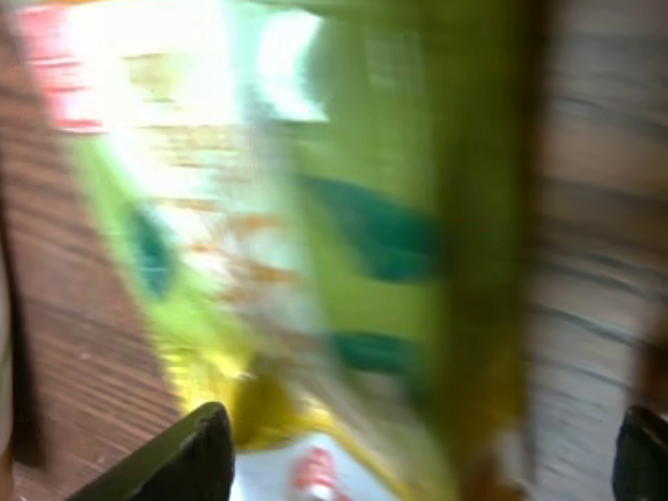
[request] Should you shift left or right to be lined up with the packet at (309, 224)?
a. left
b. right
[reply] a
